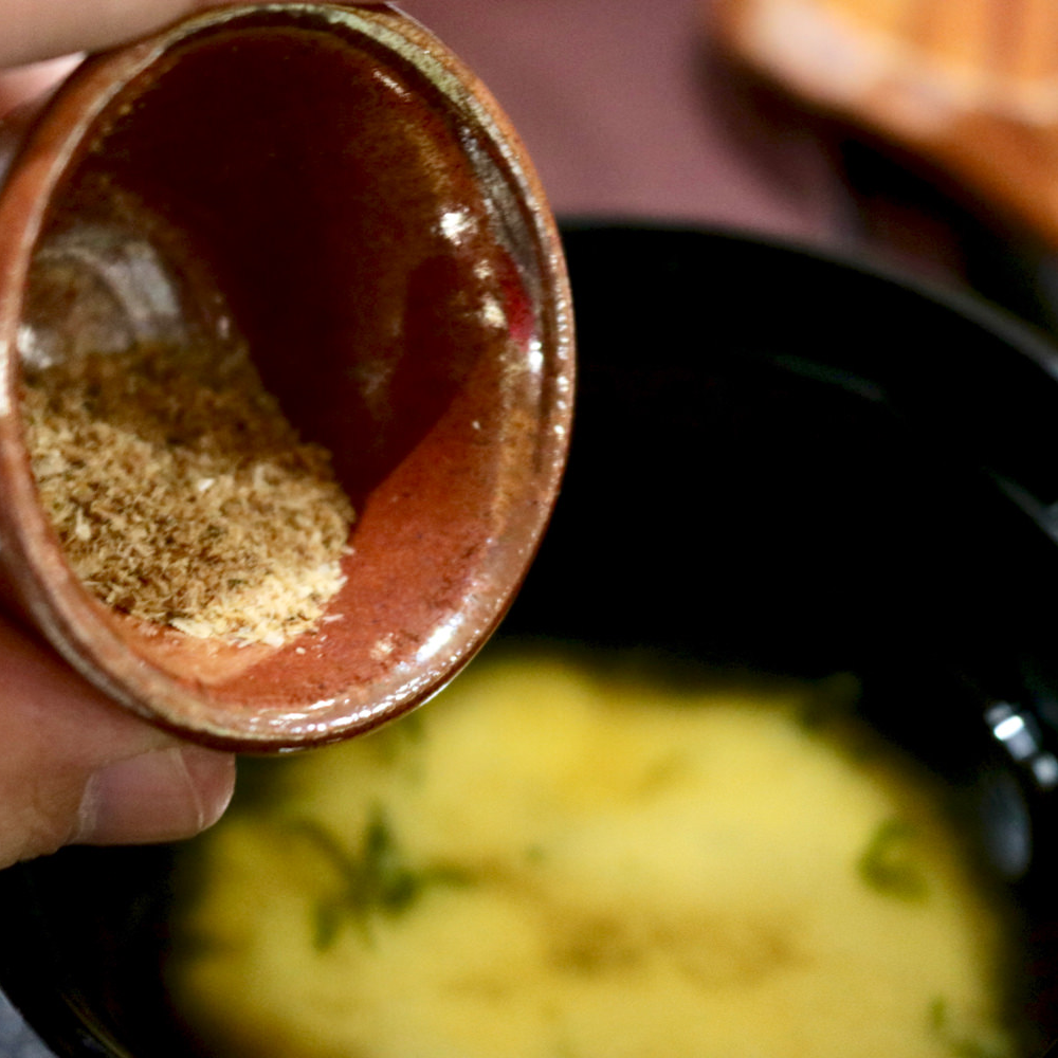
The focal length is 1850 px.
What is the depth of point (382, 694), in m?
0.099
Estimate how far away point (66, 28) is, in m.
0.096
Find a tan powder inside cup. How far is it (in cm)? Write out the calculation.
Pixel: (185, 492)
Opposite edges: (26, 368), (325, 606)
Size in pixels = sqrt((325 - 26)**2 + (606 - 368)**2) = 382 px
Real size ~ 2.2 cm
Depth = focal length * real size / size in pixels = 1850 * 2.2 / 382 = 10.7 cm
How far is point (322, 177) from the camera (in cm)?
11.1
